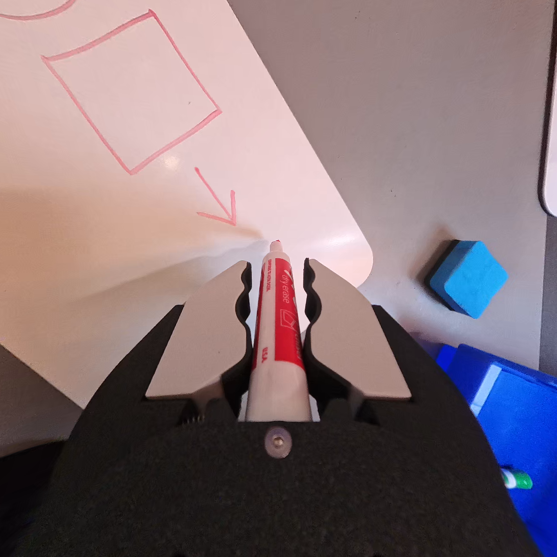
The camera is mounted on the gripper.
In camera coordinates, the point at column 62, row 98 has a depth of 128 mm.
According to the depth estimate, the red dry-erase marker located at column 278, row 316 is 88 mm from the camera.
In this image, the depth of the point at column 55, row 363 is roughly 149 mm.
